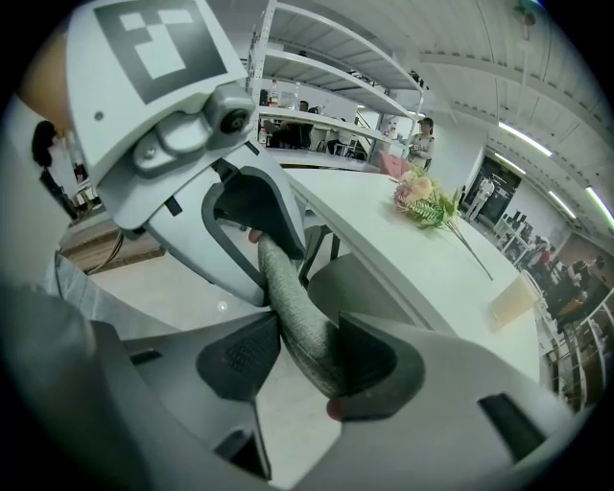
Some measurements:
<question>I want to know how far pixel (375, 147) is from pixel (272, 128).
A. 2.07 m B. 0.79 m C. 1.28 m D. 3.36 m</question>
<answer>A</answer>
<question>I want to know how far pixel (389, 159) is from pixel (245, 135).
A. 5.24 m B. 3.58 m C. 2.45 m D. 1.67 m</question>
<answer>D</answer>
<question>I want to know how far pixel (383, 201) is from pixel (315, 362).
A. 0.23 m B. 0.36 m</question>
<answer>B</answer>
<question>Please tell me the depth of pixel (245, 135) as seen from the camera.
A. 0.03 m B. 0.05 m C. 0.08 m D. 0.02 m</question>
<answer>C</answer>
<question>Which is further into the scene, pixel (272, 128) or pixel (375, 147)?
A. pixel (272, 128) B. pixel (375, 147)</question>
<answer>A</answer>
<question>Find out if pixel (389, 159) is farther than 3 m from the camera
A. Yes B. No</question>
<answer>B</answer>
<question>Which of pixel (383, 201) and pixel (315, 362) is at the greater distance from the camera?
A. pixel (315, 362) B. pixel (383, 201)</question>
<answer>B</answer>
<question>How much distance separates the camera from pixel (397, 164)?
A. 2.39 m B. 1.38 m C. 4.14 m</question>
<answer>B</answer>
